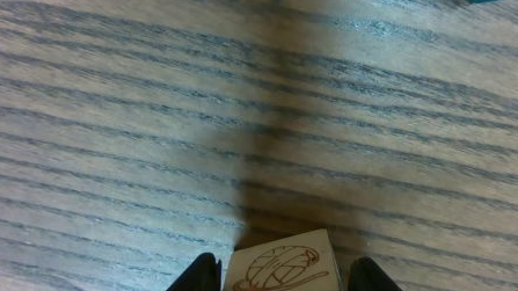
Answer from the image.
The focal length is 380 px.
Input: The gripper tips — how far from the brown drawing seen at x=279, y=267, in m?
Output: 0.005 metres.
